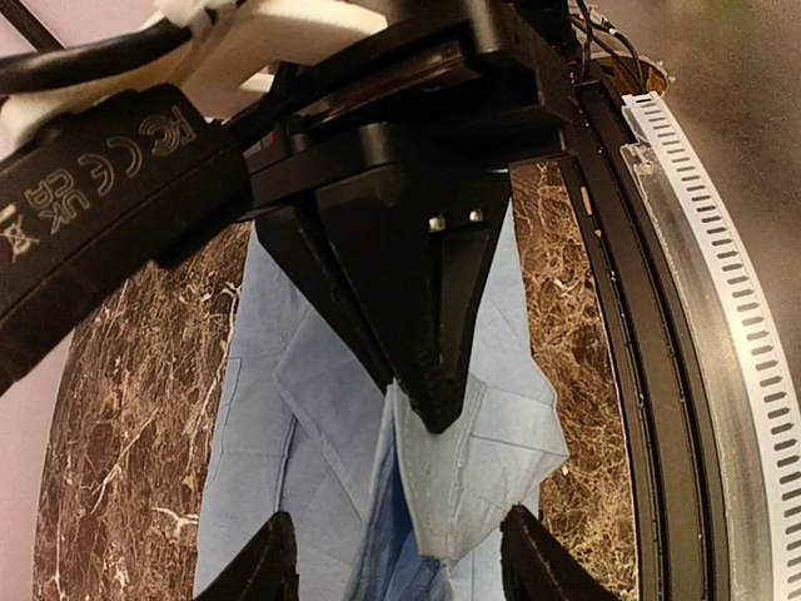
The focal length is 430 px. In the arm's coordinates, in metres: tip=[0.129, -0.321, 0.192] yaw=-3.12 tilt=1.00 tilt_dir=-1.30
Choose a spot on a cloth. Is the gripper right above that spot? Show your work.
Cloth: at (313, 445)
Spot straight below the gripper: (503, 524)
Gap right in the picture: about -0.129 m
Gap up in the picture: about 0.063 m
Picture right, in the arm's axes = (cos(yaw), sin(yaw)) = (cos(-3.12), sin(-3.12)) = (-1.000, -0.022)
Picture up, in the arm's axes = (-sin(yaw), cos(yaw)) = (0.022, -1.000)
Move = gap right * picture right + gap up * picture up = -0.129 * (-1.000, -0.022) + 0.063 * (0.022, -1.000) = (0.130, -0.060) m
New position = tip + move = (0.129, -0.321) + (0.130, -0.060) = (0.259, -0.381) m
Length of the move = sqrt(0.130^2 + (-0.060)^2) = 0.143 m
Lined up (within 0.02 m)? 0.143 >= 0.02, so no
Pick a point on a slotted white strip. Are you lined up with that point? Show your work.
Slotted white strip: at (705, 200)
Spot straight below the gripper: (503, 524)
Gap right in the picture: about 0.199 m
Gap up in the picture: about 0.203 m
Picture right, in the arm's axes = (cos(yaw), sin(yaw)) = (cos(-3.12), sin(-3.12)) = (-1.000, -0.022)
Picture up, in the arm's axes = (-sin(yaw), cos(yaw)) = (0.022, -1.000)
Move = gap right * picture right + gap up * picture up = 0.199 * (-1.000, -0.022) + 0.203 * (0.022, -1.000) = (-0.195, -0.207) m
New position = tip + move = (0.129, -0.321) + (-0.195, -0.207) = (-0.066, -0.528) m
Length of the move = sqrt((-0.195)^2 + (-0.207)^2) = 0.284 m
Lined up (within 0.02 m)? 0.284 >= 0.02, so no
